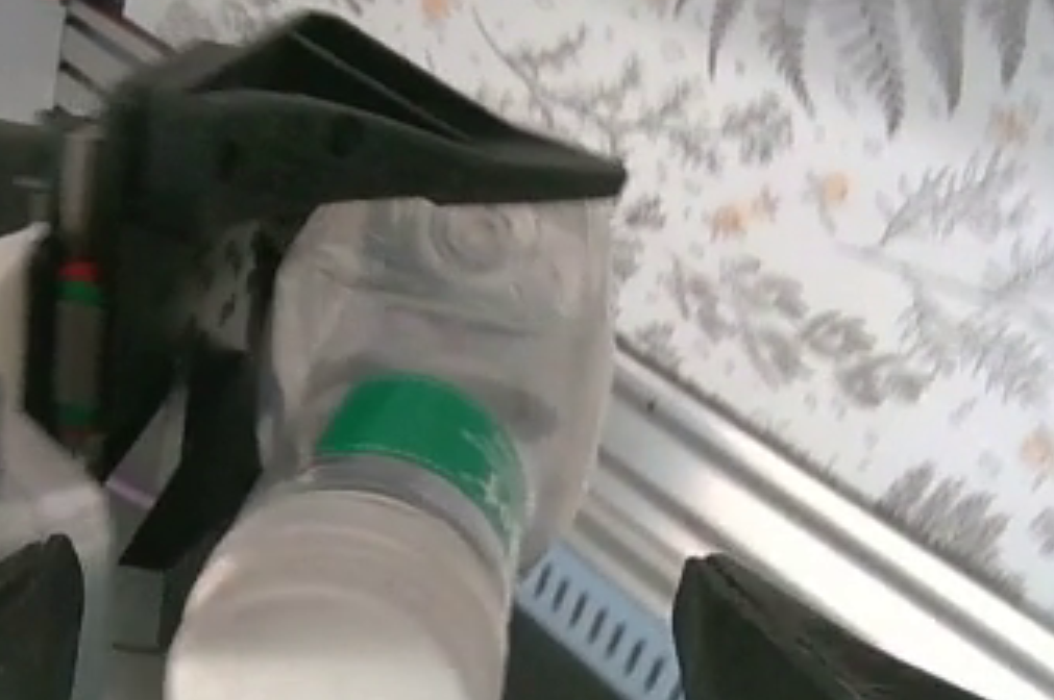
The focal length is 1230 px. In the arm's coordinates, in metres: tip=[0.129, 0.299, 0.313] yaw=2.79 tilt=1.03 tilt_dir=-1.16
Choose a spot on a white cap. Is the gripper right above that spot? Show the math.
White cap: pixel (339, 676)
Going straight down, the gripper lands at: (376, 571)
Gap right in the picture ≈ 0.005 m, ignoring height (the point only appears left of the landing spot because of the viewpoint)
Gap up in the picture ≈ -0.010 m
Picture right, in the arm's axes = (cos(yaw), sin(yaw)) = (cos(2.79), sin(2.79)) = (-0.939, 0.344)
Picture up, in the arm's axes = (-sin(yaw), cos(yaw)) = (-0.344, -0.939)
Move = gap right × picture right + gap up × picture up = 0.005 × (-0.939, 0.344) + (-0.010) × (-0.344, -0.939) = (-0.001, 0.011) m
Goal = tip + move = (0.129, 0.299) + (-0.001, 0.011) = (0.128, 0.310) m
Distance to move = √((-0.001)² + 0.011²) = 0.011 m
Lined up (within 0.02 m)? 0.011 < 0.02, so yes
